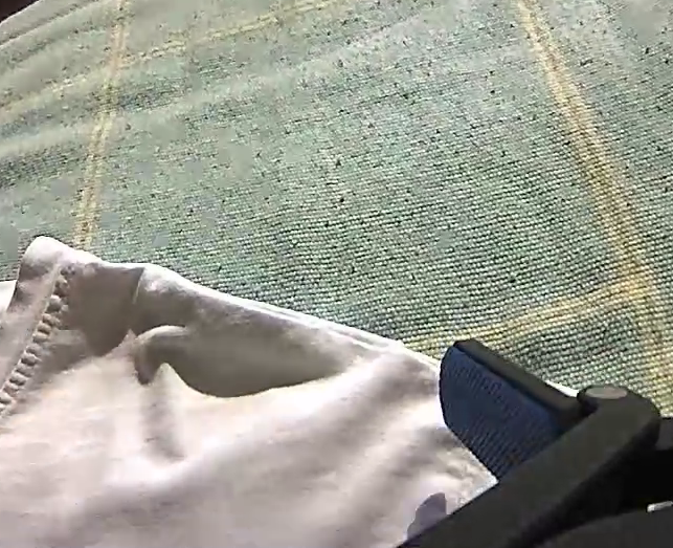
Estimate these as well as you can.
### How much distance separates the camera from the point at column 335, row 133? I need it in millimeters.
241mm

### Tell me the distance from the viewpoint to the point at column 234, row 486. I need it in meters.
0.183m

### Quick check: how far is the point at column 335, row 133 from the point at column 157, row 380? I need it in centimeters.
9.4cm

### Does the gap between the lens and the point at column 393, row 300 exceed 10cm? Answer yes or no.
Yes

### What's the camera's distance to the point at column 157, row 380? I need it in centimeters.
20.3cm

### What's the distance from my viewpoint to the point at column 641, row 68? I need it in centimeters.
21.3cm

